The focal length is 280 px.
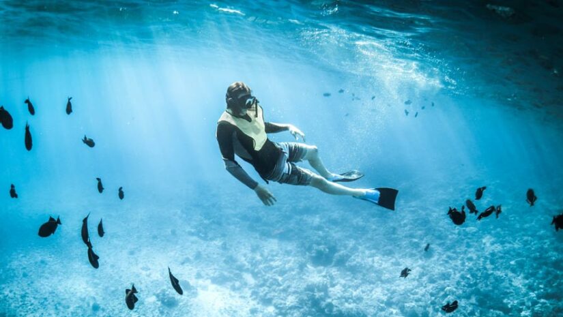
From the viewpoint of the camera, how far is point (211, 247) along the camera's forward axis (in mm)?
15844

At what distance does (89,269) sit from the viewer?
14.2 m

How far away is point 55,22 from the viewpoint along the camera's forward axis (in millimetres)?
16328

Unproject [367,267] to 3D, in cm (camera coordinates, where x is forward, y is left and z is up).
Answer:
(1317, -401, -510)

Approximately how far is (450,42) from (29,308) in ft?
71.2

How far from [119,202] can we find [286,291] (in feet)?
57.4

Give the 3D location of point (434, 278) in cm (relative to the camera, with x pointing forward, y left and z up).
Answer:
(1191, -645, -507)

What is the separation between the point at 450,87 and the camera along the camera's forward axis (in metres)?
28.1

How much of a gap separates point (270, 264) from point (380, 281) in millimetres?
5164

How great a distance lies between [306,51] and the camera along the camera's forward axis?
22719 mm

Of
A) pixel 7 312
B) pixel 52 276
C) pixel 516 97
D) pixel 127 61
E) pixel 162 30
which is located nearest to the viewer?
pixel 7 312

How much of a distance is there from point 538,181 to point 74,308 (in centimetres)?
3642

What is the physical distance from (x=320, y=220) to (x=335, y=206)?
243 centimetres

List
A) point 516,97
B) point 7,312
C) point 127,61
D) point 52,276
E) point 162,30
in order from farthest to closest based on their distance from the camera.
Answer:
point 127,61 > point 516,97 > point 162,30 > point 52,276 > point 7,312

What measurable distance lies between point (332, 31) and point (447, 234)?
12.6m

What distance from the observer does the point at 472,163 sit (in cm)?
3622

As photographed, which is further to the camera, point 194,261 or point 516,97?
point 516,97

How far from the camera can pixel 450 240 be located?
14.5 meters

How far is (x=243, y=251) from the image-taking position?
15297mm

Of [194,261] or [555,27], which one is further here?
[194,261]

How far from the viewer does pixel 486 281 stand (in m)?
11.4

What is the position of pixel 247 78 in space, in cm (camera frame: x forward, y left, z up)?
(4978, 602, 1408)
